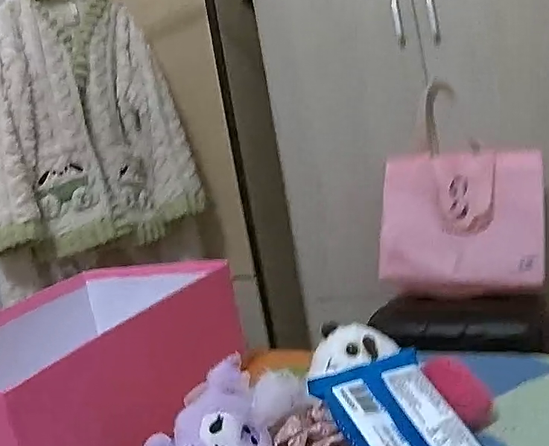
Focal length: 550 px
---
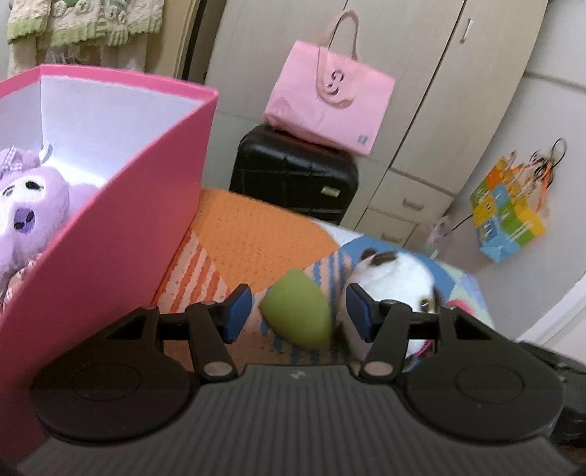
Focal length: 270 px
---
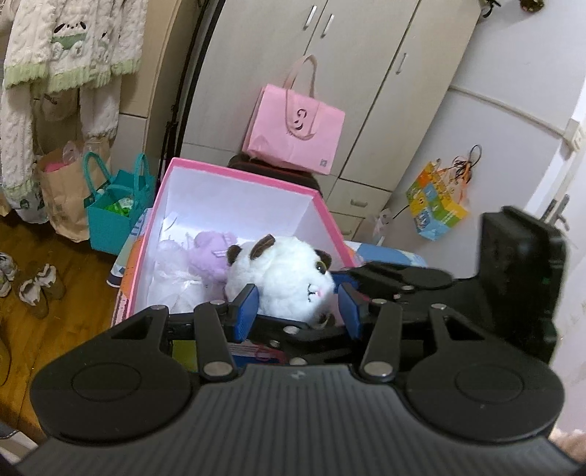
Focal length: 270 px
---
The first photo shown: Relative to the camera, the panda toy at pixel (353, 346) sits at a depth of thirty-nine centimetres.
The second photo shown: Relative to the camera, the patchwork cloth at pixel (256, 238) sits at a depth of twenty-four centimetres.
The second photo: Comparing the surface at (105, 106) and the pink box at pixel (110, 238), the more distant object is the surface at (105, 106).
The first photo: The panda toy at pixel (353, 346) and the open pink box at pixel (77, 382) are twenty centimetres apart.
